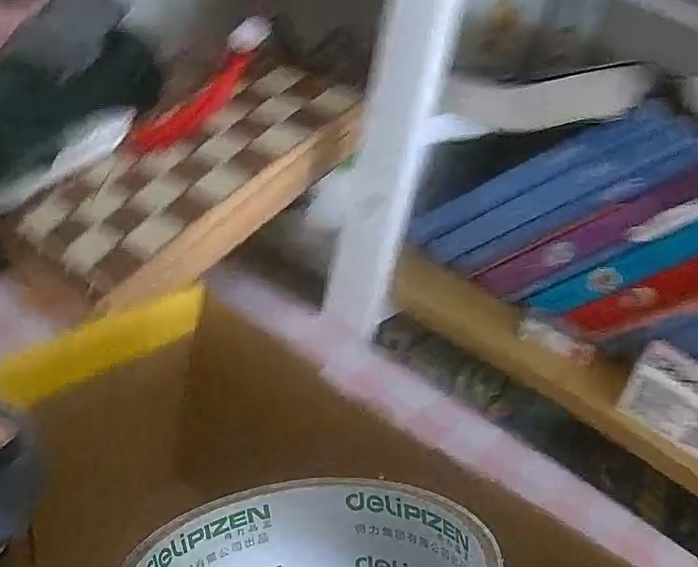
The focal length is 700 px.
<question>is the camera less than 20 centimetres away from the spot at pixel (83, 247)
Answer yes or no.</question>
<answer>no</answer>
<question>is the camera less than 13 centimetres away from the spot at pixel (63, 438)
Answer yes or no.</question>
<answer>no</answer>
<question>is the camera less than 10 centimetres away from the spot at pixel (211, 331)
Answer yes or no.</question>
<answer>no</answer>
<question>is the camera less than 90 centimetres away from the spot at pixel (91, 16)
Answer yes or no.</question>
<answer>yes</answer>
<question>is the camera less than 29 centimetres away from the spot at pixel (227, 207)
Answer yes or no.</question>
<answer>no</answer>
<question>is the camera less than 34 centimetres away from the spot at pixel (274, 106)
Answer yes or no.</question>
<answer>no</answer>
